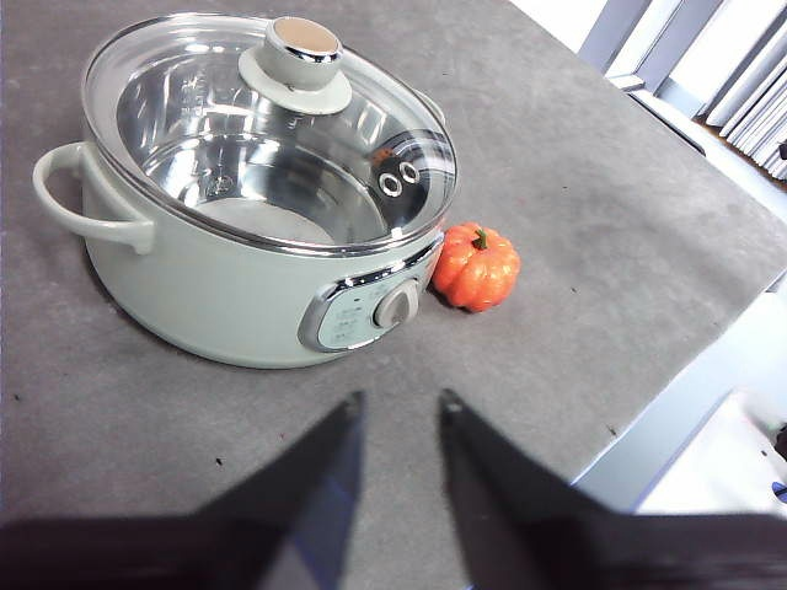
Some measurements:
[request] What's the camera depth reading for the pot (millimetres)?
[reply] 317 mm
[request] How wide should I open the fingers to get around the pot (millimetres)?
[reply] 234 mm
